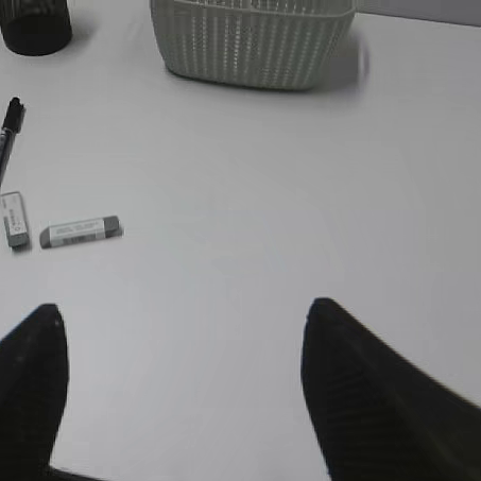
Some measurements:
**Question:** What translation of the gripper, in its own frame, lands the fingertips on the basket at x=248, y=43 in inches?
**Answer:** right by 2.6 in, then up by 1.3 in, then forward by 16.7 in

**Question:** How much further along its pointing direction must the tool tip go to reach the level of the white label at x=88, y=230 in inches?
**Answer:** approx. 10.8 in

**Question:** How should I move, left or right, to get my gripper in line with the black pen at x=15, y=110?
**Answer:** left

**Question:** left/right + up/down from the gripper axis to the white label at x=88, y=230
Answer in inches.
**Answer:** left by 2.9 in, then down by 3.7 in

